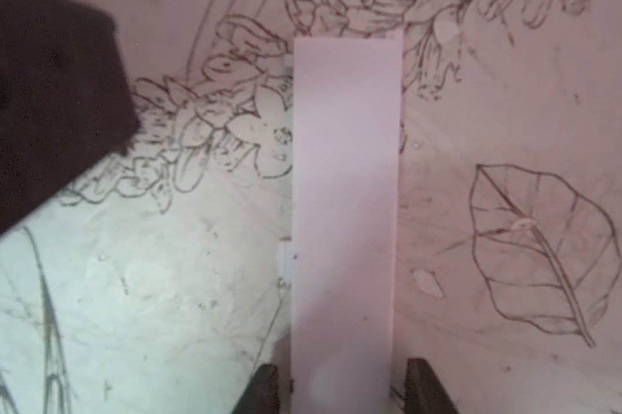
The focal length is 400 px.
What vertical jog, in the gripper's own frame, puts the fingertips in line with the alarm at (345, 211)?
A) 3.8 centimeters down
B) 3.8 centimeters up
B
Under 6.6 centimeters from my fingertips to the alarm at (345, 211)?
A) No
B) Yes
B
